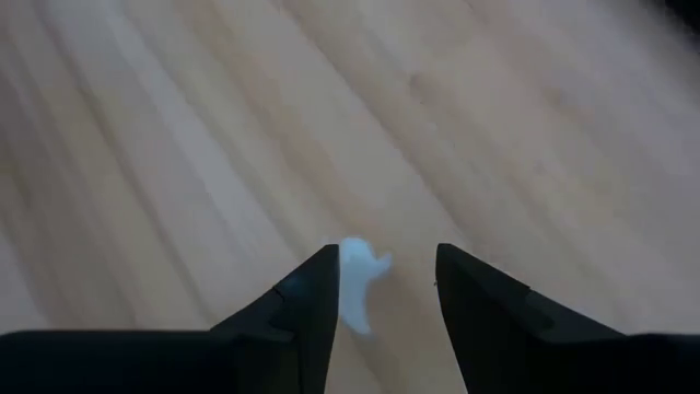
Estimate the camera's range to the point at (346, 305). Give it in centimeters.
12.8 cm
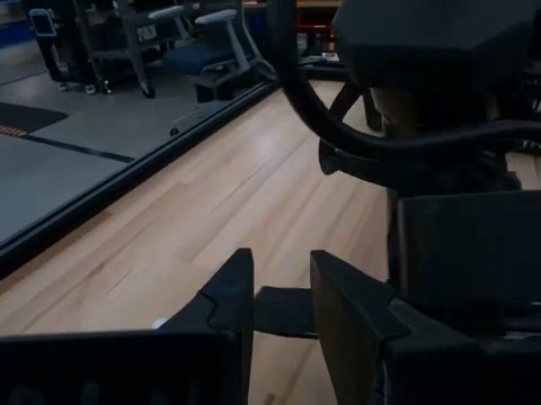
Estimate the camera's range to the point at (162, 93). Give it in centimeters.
348.7 cm
